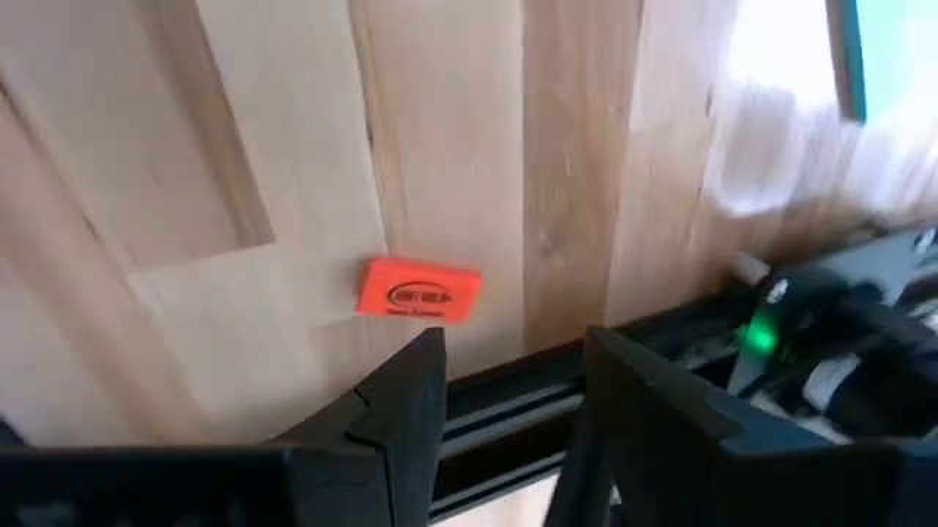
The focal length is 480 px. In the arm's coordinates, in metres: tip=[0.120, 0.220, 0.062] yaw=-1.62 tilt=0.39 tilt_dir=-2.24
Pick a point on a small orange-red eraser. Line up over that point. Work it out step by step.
Small orange-red eraser: pixel (412, 287)
Where the gripper would land: (438, 205)
Error right in the image ≈ -0.014 m
Error up in the image ≈ -0.029 m
Image right, in the arm's axes = (cos(yaw), sin(yaw)) = (cos(-1.62), sin(-1.62)) = (-0.049, -0.999)
Image up, in the arm's axes = (-sin(yaw), cos(yaw)) = (0.999, -0.049)
Move = error right × image right + error up × image up = -0.014 × (-0.049, -0.999) + (-0.029) × (0.999, -0.049) = (-0.028, 0.015) m
Goal = tip + move = (0.120, 0.220) + (-0.028, 0.015) = (0.092, 0.235) m
Length of the move = √((-0.028)² + 0.015²) = 0.032 m
Already lined up (within 0.02 m)? 0.032 ≥ 0.02, so no
